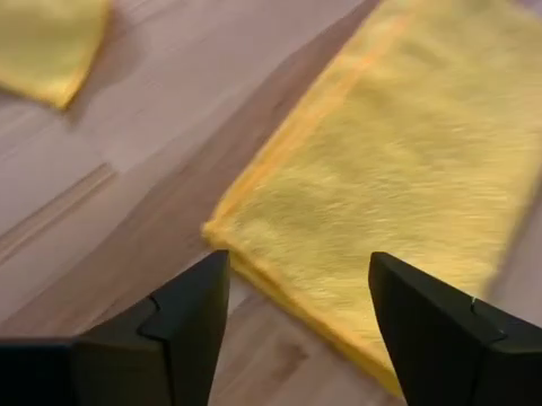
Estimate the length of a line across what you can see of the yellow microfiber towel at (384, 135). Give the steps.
True span ≈ 15.6 cm
Endpoints: (317, 81), (509, 235)
Apparent span = √((509 − 317)² + (235 − 81)²) = 246 px
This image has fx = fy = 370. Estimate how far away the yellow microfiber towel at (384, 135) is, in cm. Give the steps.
Depth = focal length × true span ÷ apparent span = 370 × 15.6 ÷ 246 = 23.5 cm
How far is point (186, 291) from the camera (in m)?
0.076
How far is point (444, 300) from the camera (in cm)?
7.3
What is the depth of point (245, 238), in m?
0.194
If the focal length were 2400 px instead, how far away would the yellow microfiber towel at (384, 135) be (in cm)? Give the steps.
Depth = focal length × true span ÷ apparent span = 2400 × 15.6 ÷ 246 = 152.2 cm
